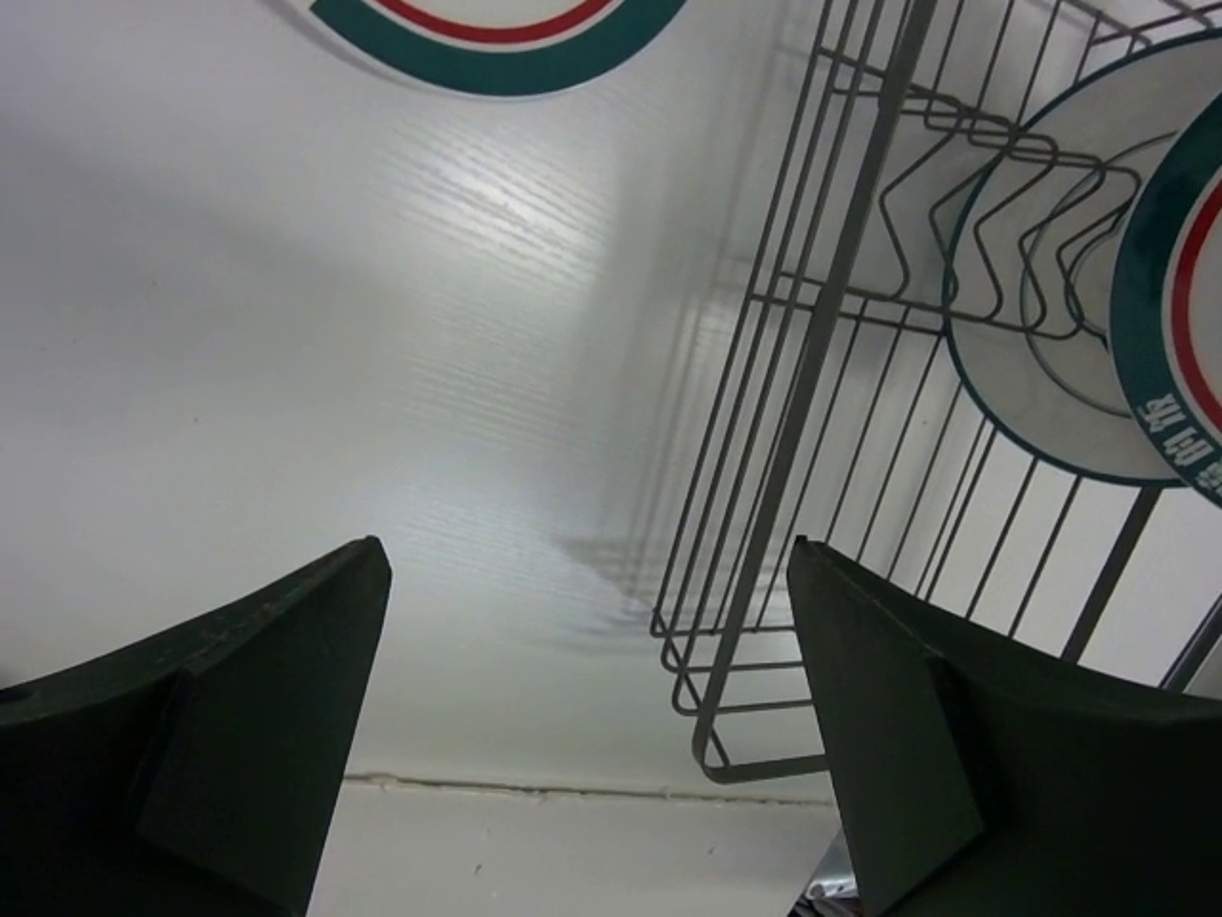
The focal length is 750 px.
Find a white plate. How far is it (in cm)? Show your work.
Location: (1054, 396)
Endpoints: (1054, 462), (1095, 75)
Apparent span = √((1095 - 1054)² + (462 - 75)²) = 389 px
Real span ≈ 17.9 cm
Distance from the camera = focal length × real span / apparent span = 750 × 17.9 / 389 = 34.5 cm
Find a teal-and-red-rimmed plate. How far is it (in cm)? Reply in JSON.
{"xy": [1169, 262], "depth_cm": 30.8}
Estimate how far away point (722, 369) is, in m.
0.39
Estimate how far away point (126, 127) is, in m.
0.26
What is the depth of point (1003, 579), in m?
0.56
